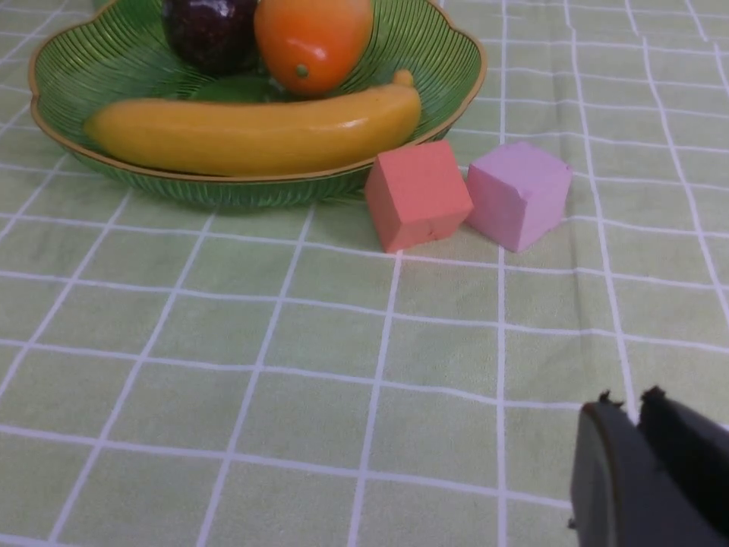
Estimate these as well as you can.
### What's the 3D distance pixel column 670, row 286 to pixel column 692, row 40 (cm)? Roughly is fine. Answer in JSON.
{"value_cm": 27}

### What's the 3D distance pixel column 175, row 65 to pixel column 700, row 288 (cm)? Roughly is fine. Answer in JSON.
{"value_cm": 34}

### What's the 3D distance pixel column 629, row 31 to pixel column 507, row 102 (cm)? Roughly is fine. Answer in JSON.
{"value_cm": 15}

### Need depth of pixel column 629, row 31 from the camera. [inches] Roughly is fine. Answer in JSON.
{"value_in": 20}

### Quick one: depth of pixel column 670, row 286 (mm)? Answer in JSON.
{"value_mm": 310}

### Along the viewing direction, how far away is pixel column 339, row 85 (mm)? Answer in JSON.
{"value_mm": 429}

